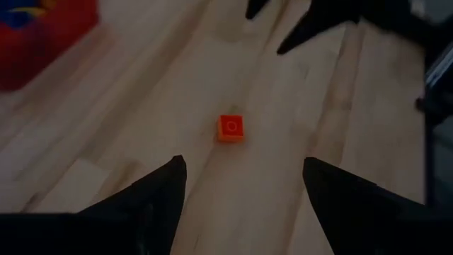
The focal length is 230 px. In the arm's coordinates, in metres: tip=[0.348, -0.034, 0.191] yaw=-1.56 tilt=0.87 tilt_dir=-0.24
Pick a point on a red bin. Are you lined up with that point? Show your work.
Red bin: pixel (33, 44)
Going straight down, the gripper lands at: (193, 216)
Gap right in the picture ≈ -0.203 m
Gap up in the picture ≈ 0.174 m
Picture right, in the arm's axes = (cos(yaw), sin(yaw)) = (cos(-1.56), sin(-1.56)) = (0.011, -1.000)
Picture up, in the arm's axes = (-sin(yaw), cos(yaw)) = (1.000, 0.011)
Move = gap right × picture right + gap up × picture up = -0.203 × (0.011, -1.000) + 0.174 × (1.000, 0.011) = (0.172, 0.205) m
New position = tip + move = (0.348, -0.034) + (0.172, 0.205) = (0.520, 0.171) m
Length of the move = √(0.172² + 0.205²) = 0.268 m
Lined up (within 0.02 m)? 0.268 ≥ 0.02, so no
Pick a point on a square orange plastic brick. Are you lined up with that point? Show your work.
Square orange plastic brick: pixel (230, 126)
Going straight down, the gripper lands at: (193, 216)
Gap right in the picture ≈ 0.039 m
Gap up in the picture ≈ 0.114 m
Picture right, in the arm's axes = (cos(yaw), sin(yaw)) = (cos(-1.56), sin(-1.56)) = (0.011, -1.000)
Picture up, in the arm's axes = (-sin(yaw), cos(yaw)) = (1.000, 0.011)
Move = gap right × picture right + gap up × picture up = 0.039 × (0.011, -1.000) + 0.114 × (1.000, 0.011) = (0.114, -0.038) m
New position = tip + move = (0.348, -0.034) + (0.114, -0.038) = (0.462, -0.072) m
Length of the move = √(0.114² + (-0.038)²) = 0.120 m
Lined up (within 0.02 m)? 0.120 ≥ 0.02, so no
